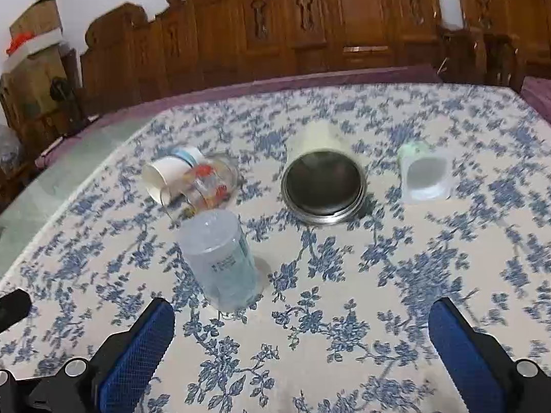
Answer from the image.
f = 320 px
width of the frosted plastic cup at x=213, y=244 in scene (cm) = 5
length estimate for the frosted plastic cup at x=213, y=244 (cm) = 9
